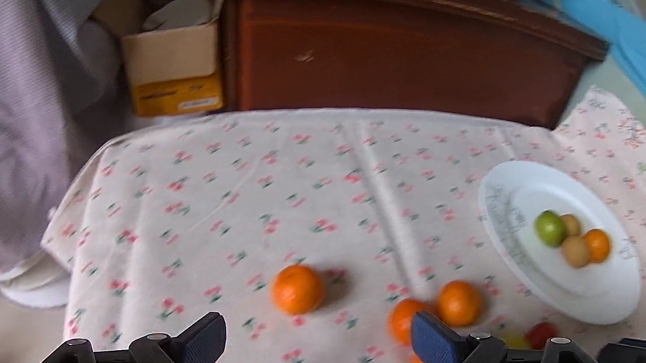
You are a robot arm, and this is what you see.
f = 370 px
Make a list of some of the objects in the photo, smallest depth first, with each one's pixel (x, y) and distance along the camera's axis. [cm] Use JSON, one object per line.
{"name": "orange fruit", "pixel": [399, 319], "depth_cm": 21.6}
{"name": "orange fruit", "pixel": [297, 289], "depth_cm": 21.8}
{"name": "red fruit", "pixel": [537, 337], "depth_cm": 22.1}
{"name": "orange fruit", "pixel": [459, 303], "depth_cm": 22.6}
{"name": "orange fruit", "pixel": [597, 241], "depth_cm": 27.0}
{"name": "brown potato", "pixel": [574, 249], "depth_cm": 27.1}
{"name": "green fruit", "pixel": [549, 226], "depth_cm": 28.1}
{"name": "brown potato", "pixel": [573, 226], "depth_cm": 28.6}
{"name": "white plate", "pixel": [512, 194], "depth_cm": 33.2}

